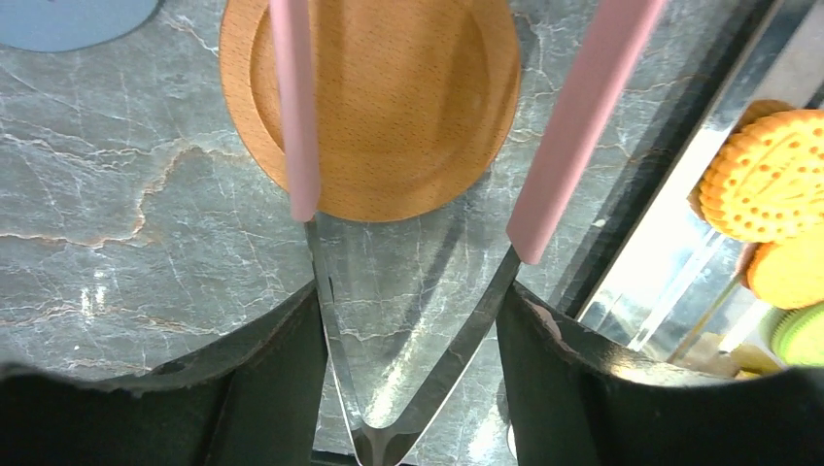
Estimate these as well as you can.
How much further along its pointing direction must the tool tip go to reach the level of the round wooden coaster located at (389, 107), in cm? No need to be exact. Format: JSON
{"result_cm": 3}

